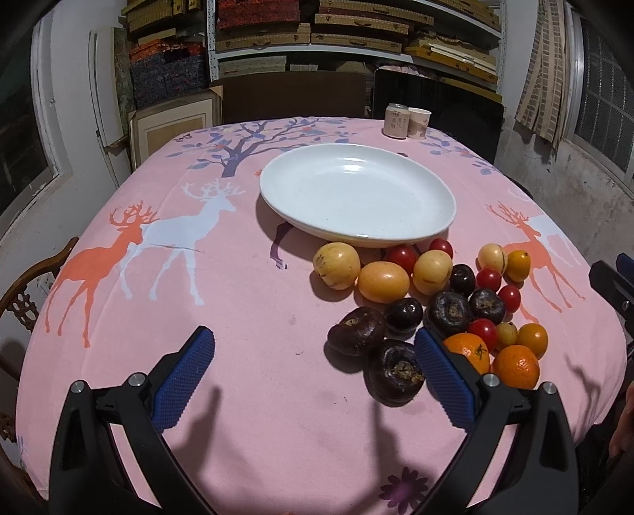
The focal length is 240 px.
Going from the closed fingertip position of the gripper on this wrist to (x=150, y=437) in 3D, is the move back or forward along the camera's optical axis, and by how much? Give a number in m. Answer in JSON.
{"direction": "back", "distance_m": 0.091}

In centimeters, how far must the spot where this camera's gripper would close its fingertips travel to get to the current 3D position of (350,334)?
3.7

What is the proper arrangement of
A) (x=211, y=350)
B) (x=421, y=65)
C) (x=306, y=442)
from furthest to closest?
(x=421, y=65), (x=306, y=442), (x=211, y=350)

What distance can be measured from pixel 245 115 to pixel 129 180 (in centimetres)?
105.1

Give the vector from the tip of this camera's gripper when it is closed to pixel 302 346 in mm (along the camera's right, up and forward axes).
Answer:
(-8, -29, 46)

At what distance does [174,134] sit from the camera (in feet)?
3.70

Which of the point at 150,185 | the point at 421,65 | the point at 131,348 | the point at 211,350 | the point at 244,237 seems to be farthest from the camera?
the point at 421,65

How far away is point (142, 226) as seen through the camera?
26.8cm

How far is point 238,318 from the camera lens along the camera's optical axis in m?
0.19

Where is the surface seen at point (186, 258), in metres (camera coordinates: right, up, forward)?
(-0.134, 0.003, 0.233)

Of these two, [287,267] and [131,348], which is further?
[287,267]

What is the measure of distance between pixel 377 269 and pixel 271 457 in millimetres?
162

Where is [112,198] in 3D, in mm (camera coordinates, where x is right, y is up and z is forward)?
(-375, 117, 330)

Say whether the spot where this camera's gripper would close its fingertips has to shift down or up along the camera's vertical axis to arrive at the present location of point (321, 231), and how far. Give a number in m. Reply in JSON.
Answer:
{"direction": "up", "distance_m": 0.061}

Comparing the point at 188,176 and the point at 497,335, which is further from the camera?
the point at 188,176

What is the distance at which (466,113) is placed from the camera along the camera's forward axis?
1.13m

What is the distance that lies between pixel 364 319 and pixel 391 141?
530 millimetres

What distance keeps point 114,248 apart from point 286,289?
235 millimetres

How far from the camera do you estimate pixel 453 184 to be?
0.38 metres

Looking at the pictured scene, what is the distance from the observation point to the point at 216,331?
180mm

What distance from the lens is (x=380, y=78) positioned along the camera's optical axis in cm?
102.5

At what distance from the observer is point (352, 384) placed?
155 mm

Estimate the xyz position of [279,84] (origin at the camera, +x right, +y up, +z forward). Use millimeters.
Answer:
(-187, 994, 1098)

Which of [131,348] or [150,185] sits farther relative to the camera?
[150,185]

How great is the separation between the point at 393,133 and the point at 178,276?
0.59 metres

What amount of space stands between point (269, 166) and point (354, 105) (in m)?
1.22

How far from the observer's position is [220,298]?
0.20 m
